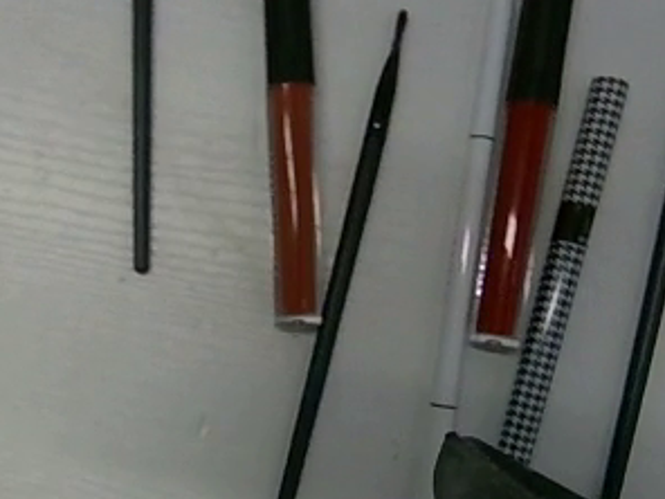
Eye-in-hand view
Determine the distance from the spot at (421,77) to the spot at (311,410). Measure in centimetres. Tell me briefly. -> That's roughly 9.6 cm.
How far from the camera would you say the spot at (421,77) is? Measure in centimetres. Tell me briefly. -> Depth: 25.4 cm.
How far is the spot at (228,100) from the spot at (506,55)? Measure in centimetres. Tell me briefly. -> approx 7.7 cm
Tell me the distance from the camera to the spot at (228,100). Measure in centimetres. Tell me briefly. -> Around 25.0 cm.
